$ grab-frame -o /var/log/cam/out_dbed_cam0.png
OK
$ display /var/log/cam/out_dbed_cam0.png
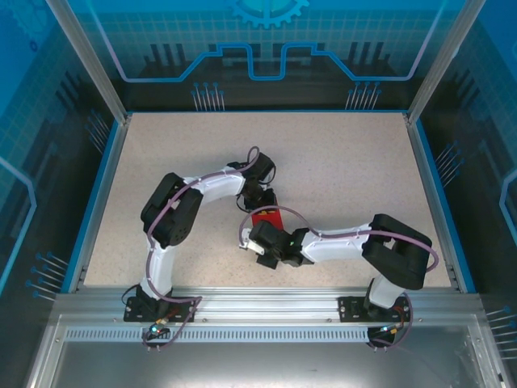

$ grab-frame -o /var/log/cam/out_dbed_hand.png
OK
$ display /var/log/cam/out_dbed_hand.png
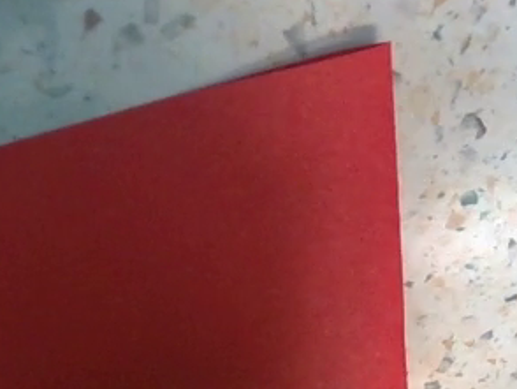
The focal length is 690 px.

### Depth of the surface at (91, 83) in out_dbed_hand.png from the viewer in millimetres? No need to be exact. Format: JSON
{"estimate_mm": 67}

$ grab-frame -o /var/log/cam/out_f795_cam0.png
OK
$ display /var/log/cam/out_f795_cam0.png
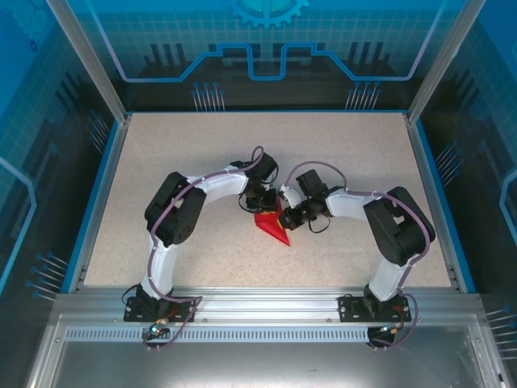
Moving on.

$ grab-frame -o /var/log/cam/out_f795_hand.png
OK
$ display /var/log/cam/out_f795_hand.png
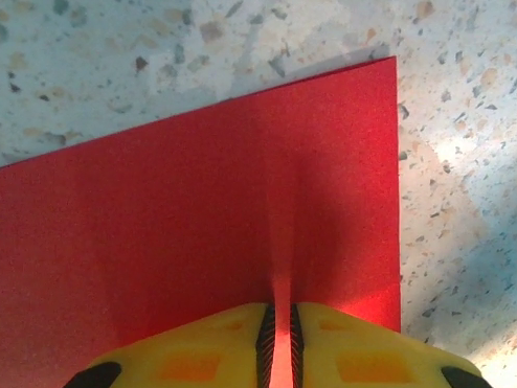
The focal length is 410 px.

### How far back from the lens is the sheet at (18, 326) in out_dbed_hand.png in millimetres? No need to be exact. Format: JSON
{"estimate_mm": 71}

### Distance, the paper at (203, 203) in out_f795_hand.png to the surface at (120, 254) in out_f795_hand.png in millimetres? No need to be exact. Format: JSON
{"estimate_mm": 17}

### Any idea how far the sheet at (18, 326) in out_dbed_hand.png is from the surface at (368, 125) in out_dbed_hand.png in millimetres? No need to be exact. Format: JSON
{"estimate_mm": 46}

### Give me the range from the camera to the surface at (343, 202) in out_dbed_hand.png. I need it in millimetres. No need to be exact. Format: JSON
{"estimate_mm": 84}

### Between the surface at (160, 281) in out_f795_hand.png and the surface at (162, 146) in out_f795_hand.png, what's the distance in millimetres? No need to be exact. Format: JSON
{"estimate_mm": 26}

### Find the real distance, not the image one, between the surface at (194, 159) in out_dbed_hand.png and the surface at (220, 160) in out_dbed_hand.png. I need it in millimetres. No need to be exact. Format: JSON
{"estimate_mm": 3}

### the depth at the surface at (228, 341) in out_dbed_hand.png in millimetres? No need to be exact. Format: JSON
{"estimate_mm": 83}

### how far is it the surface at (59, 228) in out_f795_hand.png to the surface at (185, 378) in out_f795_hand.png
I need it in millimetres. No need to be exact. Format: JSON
{"estimate_mm": 31}

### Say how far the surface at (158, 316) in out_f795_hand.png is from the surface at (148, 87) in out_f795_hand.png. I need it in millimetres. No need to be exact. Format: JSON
{"estimate_mm": 44}

